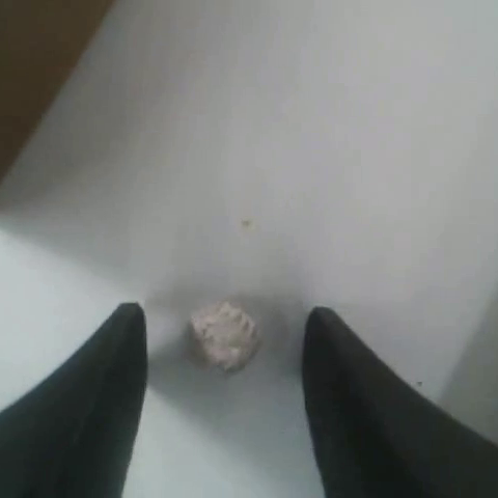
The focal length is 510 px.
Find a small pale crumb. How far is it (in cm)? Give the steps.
Position in the image: (223, 337)
Edges: (197, 310), (250, 359)
Size in pixels = sqrt((250 - 197)^2 + (359 - 310)^2) = 72 px
Physical size: about 1.7 cm
Distance = focal length * physical size / size in pixels = 510 * 1.7 / 72 = 12.0 cm
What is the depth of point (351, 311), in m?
0.12
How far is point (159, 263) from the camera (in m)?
0.13
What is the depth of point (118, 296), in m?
0.13
